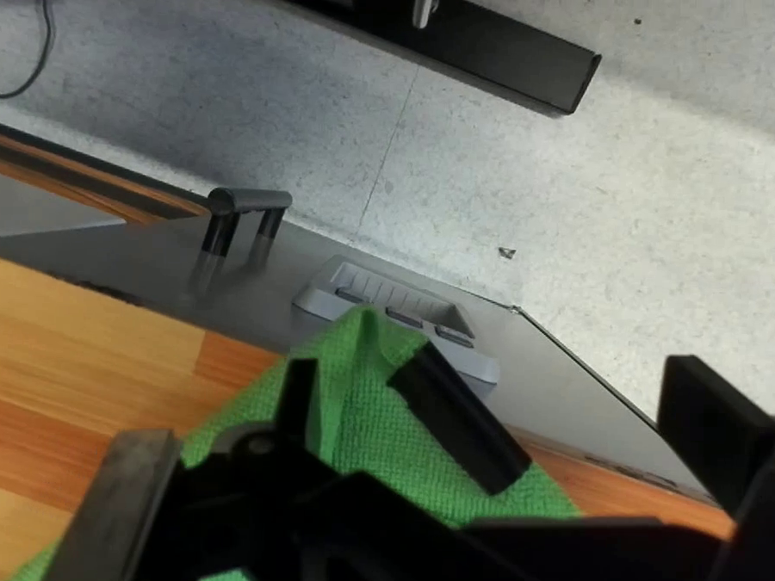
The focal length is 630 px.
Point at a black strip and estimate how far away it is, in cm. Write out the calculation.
Pixel: (461, 421)
Edge pixels: (408, 361), (513, 483)
Apparent span = √((513 − 408)² + (483 − 361)²) = 161 px
Actual span ≈ 4.9 cm
Distance = focal length × actual span / apparent span = 630 × 4.9 / 161 = 19.2 cm
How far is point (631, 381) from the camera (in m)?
0.802
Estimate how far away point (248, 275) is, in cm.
33.8
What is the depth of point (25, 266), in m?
0.203
